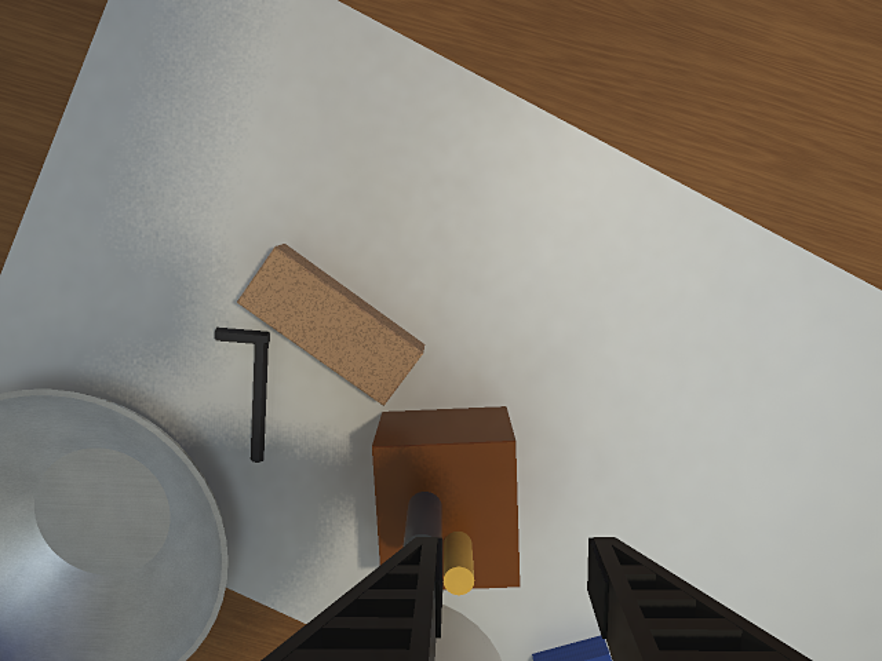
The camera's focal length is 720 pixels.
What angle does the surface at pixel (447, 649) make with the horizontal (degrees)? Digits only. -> 90
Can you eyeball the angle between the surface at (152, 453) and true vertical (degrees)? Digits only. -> 51
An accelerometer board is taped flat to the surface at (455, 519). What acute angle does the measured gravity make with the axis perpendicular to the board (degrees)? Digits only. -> 0
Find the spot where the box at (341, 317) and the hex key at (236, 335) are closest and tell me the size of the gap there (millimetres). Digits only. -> 7
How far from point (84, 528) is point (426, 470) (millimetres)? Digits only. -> 181
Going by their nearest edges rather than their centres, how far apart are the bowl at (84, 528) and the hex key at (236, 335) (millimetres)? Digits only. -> 27
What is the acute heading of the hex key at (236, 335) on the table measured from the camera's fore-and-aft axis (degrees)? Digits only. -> 2
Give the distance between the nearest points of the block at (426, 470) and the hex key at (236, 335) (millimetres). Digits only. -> 55
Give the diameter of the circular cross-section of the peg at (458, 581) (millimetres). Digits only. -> 12
